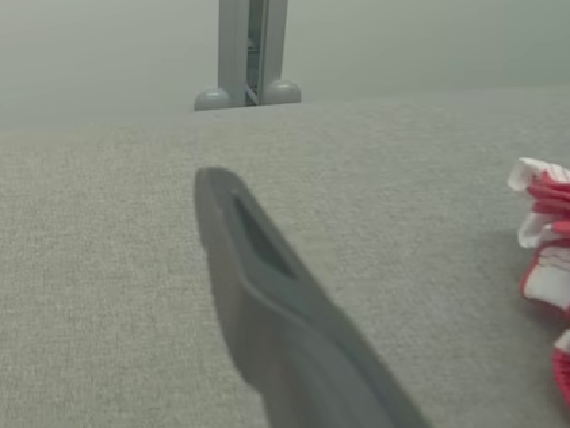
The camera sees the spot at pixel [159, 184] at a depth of 14.1 in.
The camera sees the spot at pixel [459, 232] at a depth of 13.3 in.
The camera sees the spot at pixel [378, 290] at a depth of 11.8 in.
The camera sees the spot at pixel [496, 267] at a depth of 12.5 in.
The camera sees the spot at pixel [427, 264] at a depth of 12.4 in.
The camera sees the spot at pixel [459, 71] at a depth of 31.4 in.
